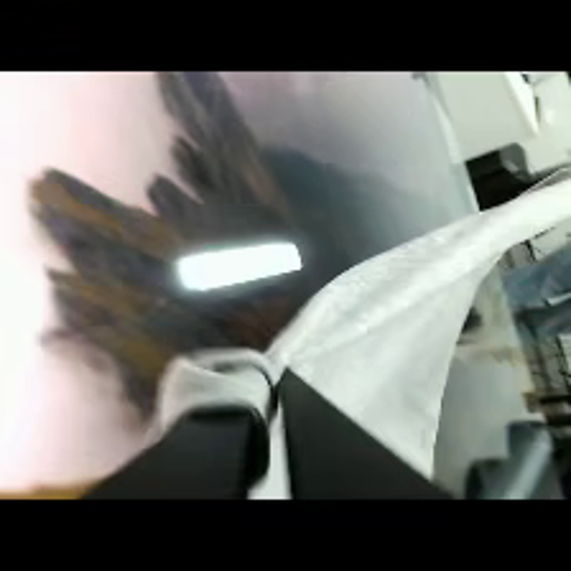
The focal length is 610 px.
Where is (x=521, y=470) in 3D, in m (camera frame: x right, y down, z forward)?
(0.417, 0.287, 1.001)

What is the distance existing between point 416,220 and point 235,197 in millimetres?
438

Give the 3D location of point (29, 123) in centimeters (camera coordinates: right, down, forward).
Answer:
(-16.7, -12.1, 43.2)

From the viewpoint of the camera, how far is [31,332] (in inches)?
15.40

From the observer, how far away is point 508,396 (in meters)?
1.09

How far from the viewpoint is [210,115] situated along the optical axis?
601mm

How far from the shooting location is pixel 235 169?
613mm

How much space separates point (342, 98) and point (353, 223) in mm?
194

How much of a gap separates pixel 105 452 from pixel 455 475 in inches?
22.97

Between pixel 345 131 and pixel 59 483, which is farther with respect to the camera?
pixel 345 131

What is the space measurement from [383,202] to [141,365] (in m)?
0.53

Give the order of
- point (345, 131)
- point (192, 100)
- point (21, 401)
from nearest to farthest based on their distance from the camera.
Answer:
point (21, 401) → point (192, 100) → point (345, 131)

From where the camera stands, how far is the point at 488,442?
0.95m

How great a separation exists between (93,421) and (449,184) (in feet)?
2.91

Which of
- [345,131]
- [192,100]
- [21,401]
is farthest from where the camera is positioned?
[345,131]

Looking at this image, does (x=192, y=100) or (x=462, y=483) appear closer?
(x=192, y=100)

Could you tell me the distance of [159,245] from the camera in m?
0.50

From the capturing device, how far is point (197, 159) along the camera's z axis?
56.9 centimetres

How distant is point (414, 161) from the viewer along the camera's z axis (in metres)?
1.00

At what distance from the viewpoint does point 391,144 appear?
94.6cm

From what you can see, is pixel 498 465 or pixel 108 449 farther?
pixel 498 465

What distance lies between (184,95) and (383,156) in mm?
417

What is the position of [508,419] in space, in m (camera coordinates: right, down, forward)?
(0.417, 0.214, 1.054)
